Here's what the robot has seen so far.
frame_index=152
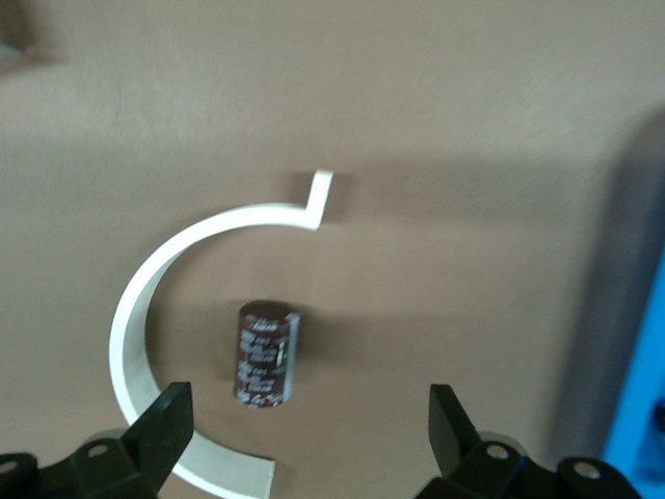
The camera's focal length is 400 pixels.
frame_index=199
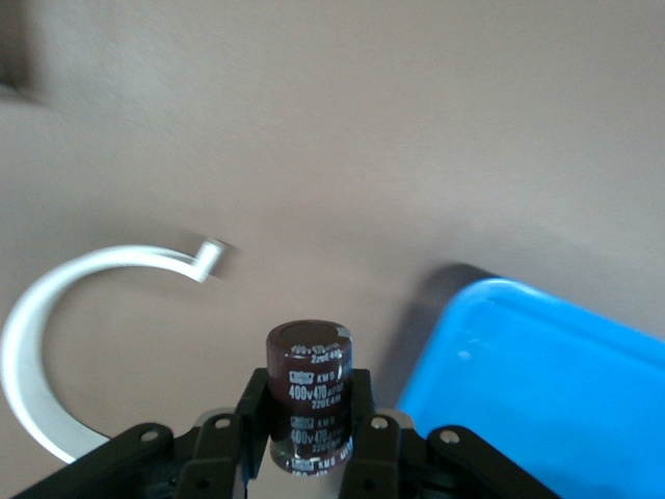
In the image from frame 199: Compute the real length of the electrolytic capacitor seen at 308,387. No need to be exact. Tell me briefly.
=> Looks like 5 cm.
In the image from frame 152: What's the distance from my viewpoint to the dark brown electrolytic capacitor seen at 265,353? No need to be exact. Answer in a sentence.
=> Its depth is about 19 cm.
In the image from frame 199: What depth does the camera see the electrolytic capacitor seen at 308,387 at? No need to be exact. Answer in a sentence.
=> It's 13 cm away.
